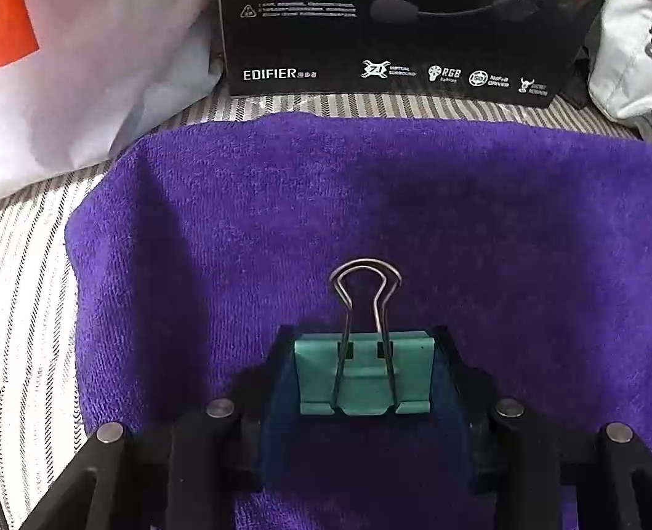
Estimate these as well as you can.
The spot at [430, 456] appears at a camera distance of 0.113 metres.
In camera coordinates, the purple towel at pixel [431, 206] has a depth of 0.152 metres.
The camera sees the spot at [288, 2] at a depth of 0.145 metres.
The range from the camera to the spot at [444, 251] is 0.148 metres.
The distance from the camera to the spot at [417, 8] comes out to 0.150 metres.
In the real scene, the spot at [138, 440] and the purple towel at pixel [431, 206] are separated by 0.135 metres, point to point.
